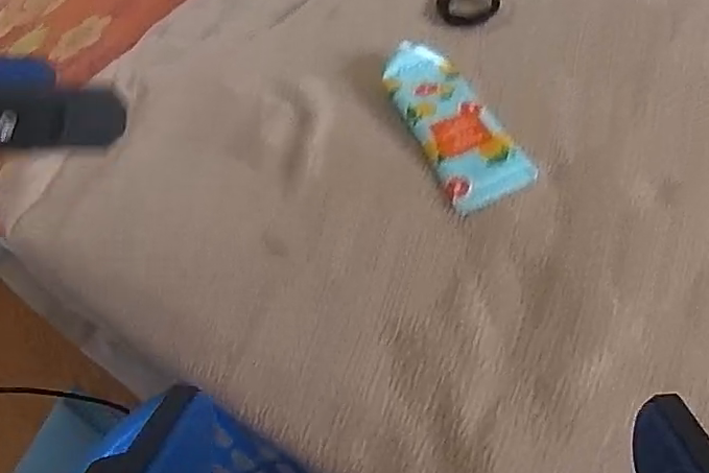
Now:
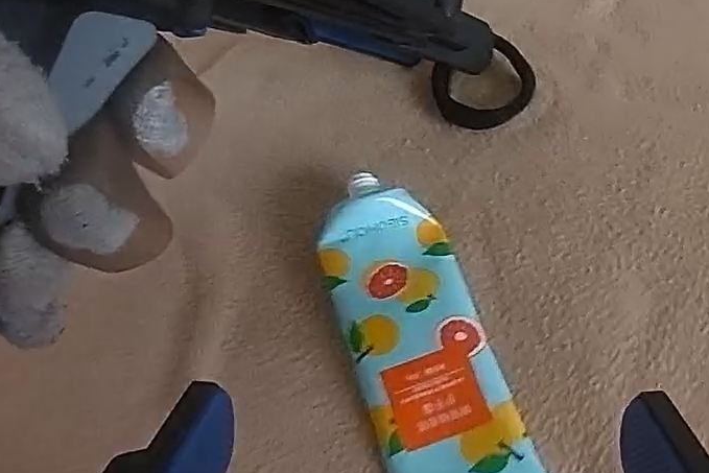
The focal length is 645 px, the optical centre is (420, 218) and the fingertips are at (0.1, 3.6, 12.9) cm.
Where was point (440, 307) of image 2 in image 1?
[458, 97]
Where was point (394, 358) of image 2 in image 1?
[436, 119]
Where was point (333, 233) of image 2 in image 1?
[390, 70]
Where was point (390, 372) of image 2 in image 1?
[434, 125]
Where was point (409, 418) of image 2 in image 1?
[448, 143]
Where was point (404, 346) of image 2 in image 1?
[441, 113]
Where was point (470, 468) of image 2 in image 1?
[486, 162]
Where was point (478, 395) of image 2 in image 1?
[485, 129]
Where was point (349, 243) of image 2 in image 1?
[401, 74]
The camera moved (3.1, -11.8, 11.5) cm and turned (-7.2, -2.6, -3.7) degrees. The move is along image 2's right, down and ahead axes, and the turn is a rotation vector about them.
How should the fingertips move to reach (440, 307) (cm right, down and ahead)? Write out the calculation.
Same point in image 1: (458, 97)
Lens distortion: small
Corrected for the turn = (458, 97) rotated by (7.2, 2.6, 3.7) degrees = (500, 14)
Parallax in y = 14 − 307 = -293 px
Pixels from centre = 14 − 218 = -204 px
Depth = (focal length × move down − pixels from centre × move ahead) / parallax = (645 × (-11.8) − (-204) × 11.5) / (-293) = (-7611 − (-2346)) / (-293) = -5265 / (-293) = 18.0 cm
Right of the camera = (x − centre x) × depth / focal length = (440 − 420) × 18.0 / 645 = 0.6 cm
Down from the camera = (y − centre y) × depth / focal length = (307 − 218) × 18.0 / 645 = 2.5 cm
Offset = (right, down, depth) − fingertips = (0.6, 2.5, 18.0) − (0.1, 3.6, 12.9) = (0.5, -1.1, 5.1) cm
If I closed now, would that point be between the fingertips? no
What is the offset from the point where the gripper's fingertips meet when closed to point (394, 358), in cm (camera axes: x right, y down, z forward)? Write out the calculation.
Same point in image 1: (436, 119)
Lens distortion: small
Corrected for the turn = (436, 119) rotated by (7.2, 2.6, 3.7) degrees = (475, 36)
Parallax in y = 36 − 358 = -322 px
Pixels from centre = 36 − 218 = -182 px
Depth = (focal length × move down − pixels from centre × move ahead) / parallax = (645 × (-11.8) − (-182) × 11.5) / (-322) = (-7611 − (-2093)) / (-322) = -5518 / (-322) = 17.1 cm
Right of the camera = (x − centre x) × depth / focal length = (394 − 420) × 17.1 / 645 = -0.7 cm
Down from the camera = (y − centre y) × depth / focal length = (358 − 218) × 17.1 / 645 = 3.7 cm
Offset = (right, down, depth) − fingertips = (-0.7, 3.7, 17.1) − (0.1, 3.6, 12.9) = (-0.8, 0.1, 4.2) cm
If I closed now, would that point be between the fingertips? no
